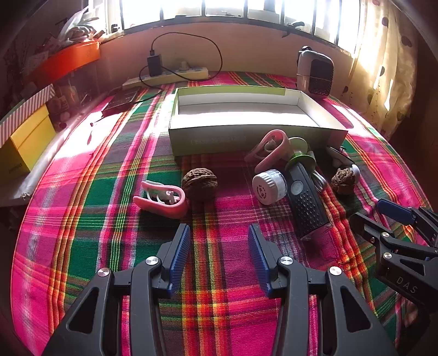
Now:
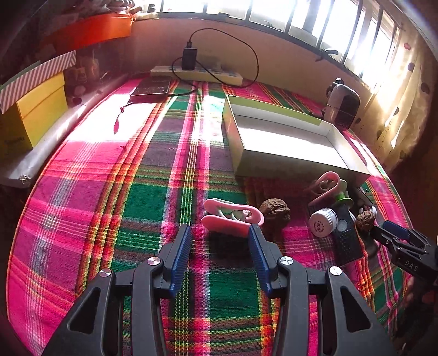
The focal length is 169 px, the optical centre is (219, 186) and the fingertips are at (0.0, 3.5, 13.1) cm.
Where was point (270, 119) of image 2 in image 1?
[227, 100]
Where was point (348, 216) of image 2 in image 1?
[304, 176]
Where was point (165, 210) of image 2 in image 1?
[112, 195]
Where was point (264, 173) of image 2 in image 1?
[204, 148]
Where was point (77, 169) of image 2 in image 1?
[59, 178]
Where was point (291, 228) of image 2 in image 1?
[229, 197]
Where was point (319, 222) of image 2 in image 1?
[260, 186]
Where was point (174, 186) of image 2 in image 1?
[121, 176]
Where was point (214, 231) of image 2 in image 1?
[142, 209]
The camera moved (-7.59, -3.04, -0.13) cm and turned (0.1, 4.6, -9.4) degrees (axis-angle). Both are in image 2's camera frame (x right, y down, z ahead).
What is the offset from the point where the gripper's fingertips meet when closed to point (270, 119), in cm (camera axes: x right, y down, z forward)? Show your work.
In image 1: (227, 100)
Lens distortion: too large to triangulate
Depth ≈ 28.2 cm
Right of the camera ≈ 9.4 cm
Down from the camera ≈ -12.2 cm
From the fingertips = (right, down, depth) - fingertips = (9.4, -12.2, 28.2) - (0.0, 3.5, 13.1) = (9.4, -15.7, 15.1) cm
Between the fingers? no
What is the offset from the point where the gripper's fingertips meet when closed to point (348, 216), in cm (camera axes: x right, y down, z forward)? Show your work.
In image 1: (304, 176)
Lens distortion: too large to triangulate
Depth ≈ 14.1 cm
Right of the camera ≈ 13.9 cm
Down from the camera ≈ 3.3 cm
From the fingertips = (right, down, depth) - fingertips = (13.9, 3.3, 14.1) - (0.0, 3.5, 13.1) = (13.9, -0.2, 1.0) cm
Between the fingers? no
